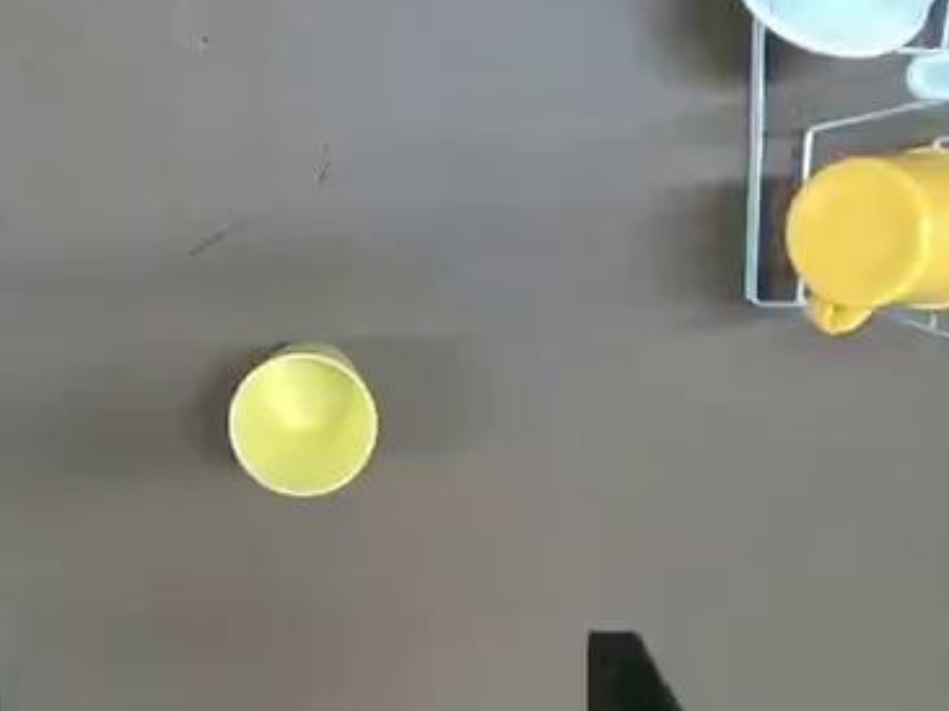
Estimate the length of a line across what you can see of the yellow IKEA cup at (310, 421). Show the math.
Physical size ≈ 7.8 cm
Edge pixels: (229, 421), (377, 421)
Apparent size = 377 − 229 = 148 px
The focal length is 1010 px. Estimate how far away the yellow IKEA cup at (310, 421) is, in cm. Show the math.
Distance = focal length × physical size / apparent size = 1010 × 7.8 / 148 = 53.2 cm
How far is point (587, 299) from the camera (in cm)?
58.6
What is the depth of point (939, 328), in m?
0.581
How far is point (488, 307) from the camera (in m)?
0.589
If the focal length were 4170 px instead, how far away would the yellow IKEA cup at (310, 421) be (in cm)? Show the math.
Distance = focal length × physical size / apparent size = 4170 × 7.8 / 148 = 219.8 cm
